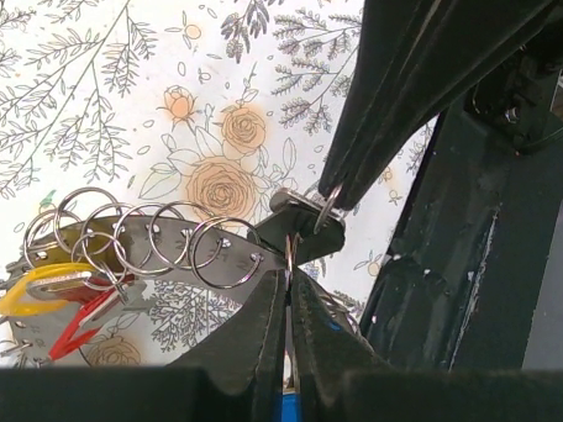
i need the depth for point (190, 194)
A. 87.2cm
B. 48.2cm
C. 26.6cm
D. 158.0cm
C
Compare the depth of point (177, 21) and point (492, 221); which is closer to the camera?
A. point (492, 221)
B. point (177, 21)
B
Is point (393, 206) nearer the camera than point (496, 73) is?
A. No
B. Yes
B
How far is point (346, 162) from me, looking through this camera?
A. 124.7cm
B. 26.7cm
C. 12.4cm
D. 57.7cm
C
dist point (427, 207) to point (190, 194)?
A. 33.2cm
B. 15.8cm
B
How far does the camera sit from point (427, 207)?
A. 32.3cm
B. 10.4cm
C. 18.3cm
A
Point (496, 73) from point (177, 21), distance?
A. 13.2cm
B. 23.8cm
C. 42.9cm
B
